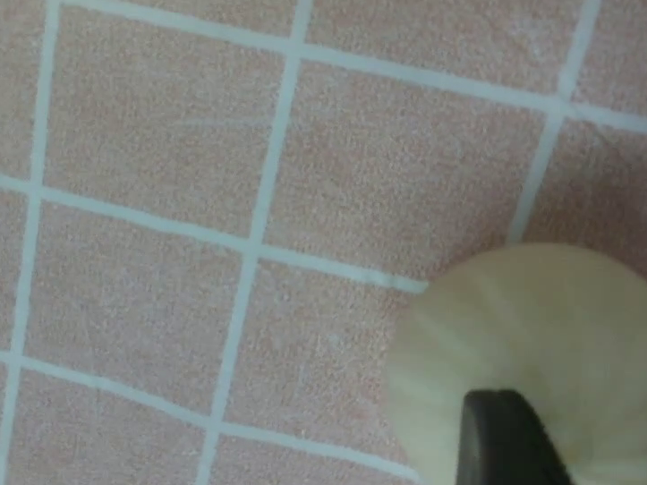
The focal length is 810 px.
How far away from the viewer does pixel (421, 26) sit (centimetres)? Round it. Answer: 15cm.
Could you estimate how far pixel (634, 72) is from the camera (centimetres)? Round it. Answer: 15cm.
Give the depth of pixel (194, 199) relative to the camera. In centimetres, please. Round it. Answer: 17cm.
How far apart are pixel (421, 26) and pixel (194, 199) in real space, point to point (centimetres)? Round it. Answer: 6cm.
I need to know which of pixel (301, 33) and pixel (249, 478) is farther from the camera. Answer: Pixel (249, 478).
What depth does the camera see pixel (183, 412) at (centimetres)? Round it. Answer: 18cm.
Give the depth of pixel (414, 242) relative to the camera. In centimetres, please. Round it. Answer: 16cm.
